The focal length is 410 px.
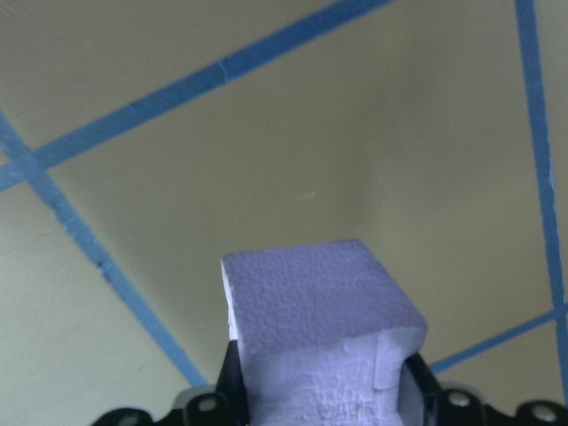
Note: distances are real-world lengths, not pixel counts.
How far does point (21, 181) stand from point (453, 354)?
11.20 inches

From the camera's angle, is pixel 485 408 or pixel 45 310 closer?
pixel 485 408

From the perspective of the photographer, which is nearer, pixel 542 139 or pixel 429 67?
pixel 429 67

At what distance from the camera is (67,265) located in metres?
0.210

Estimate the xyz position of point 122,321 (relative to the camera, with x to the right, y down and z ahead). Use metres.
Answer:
(-0.094, 0.062, 0.230)

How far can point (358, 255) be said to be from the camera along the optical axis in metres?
0.160

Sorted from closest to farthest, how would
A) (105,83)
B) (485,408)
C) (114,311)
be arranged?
(485,408) < (105,83) < (114,311)

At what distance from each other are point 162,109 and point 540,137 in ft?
0.668

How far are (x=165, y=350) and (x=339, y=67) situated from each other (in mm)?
185

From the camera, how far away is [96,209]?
20.1cm

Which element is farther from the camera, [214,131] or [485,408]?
[214,131]

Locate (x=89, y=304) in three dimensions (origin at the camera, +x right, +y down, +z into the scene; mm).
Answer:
(-108, 51, 222)

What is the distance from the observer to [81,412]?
0.251m

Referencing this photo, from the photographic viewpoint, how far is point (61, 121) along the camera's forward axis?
0.181 m

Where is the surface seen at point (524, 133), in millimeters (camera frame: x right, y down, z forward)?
(131, -43, 227)

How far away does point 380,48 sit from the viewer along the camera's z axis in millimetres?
193

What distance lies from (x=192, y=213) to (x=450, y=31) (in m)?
0.155

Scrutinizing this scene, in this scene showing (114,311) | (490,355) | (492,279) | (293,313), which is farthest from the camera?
(490,355)

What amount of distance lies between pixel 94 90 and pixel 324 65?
10.3 cm

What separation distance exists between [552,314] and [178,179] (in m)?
0.274

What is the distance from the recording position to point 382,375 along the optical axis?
127 millimetres

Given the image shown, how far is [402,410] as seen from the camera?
0.356ft

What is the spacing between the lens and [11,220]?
0.195 meters
